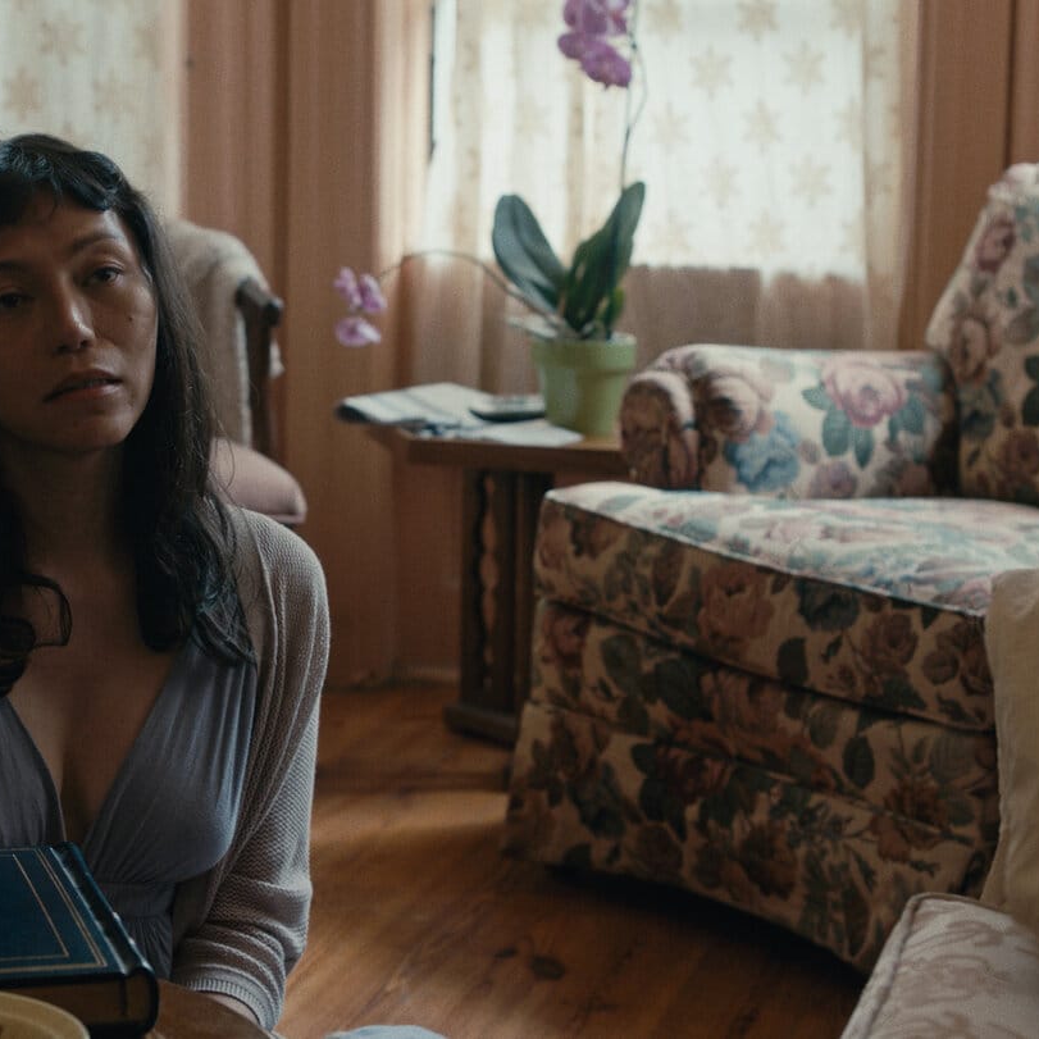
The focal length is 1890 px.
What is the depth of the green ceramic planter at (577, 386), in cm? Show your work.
Edges: (589, 339), (589, 439)
Actual span ~ 16.9 cm
Span in the image = 439 - 339 = 100 px
Distance = focal length * actual span / span in the image = 1890 * 16.9 / 100 = 319.4 cm
